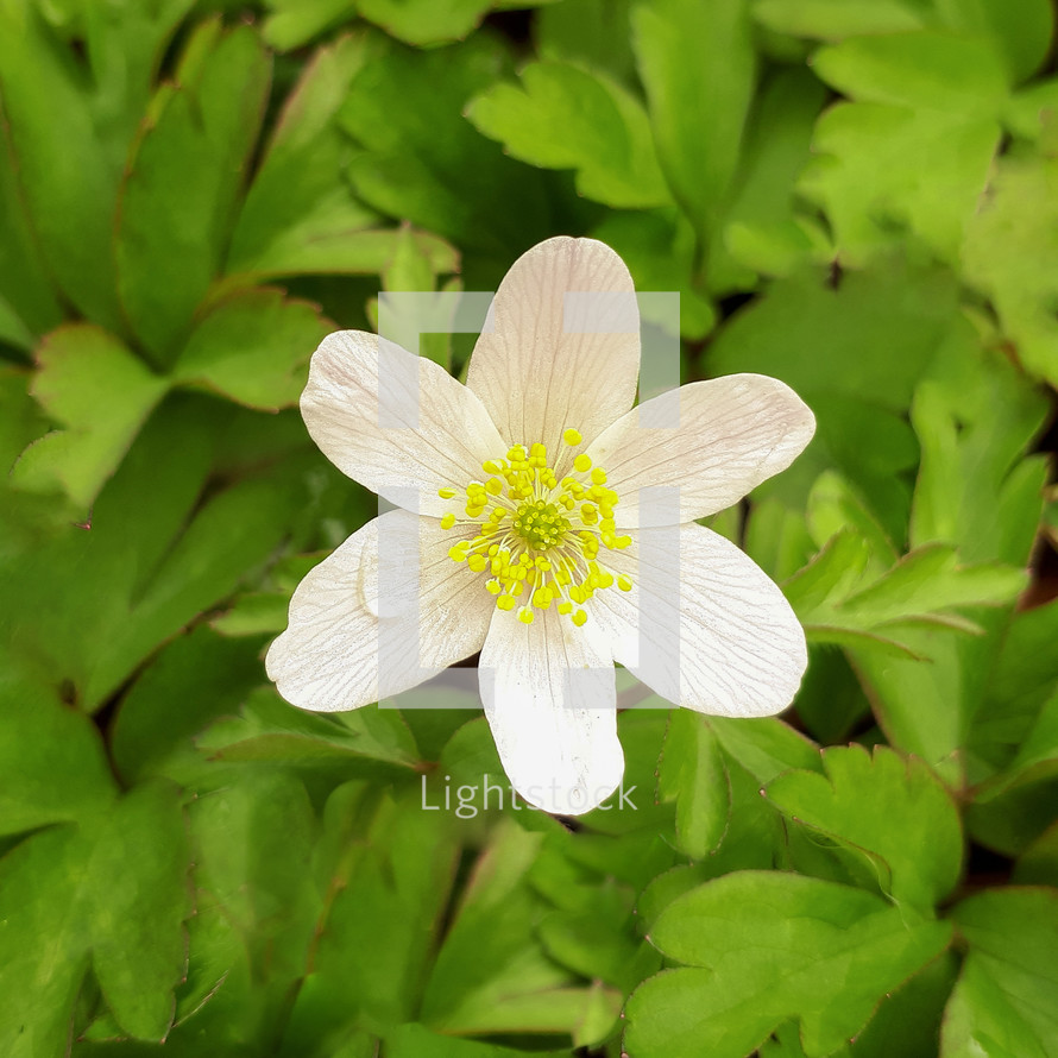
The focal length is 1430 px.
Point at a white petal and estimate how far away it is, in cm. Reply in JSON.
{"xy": [701, 448], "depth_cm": 9.7}
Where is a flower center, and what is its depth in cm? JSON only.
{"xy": [540, 531], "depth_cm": 10.2}
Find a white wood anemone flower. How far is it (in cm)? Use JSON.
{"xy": [547, 528], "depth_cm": 10.2}
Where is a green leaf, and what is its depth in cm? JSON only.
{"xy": [188, 183], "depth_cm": 11.8}
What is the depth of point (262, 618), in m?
0.107
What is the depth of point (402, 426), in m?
0.096
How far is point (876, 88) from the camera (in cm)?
12.7
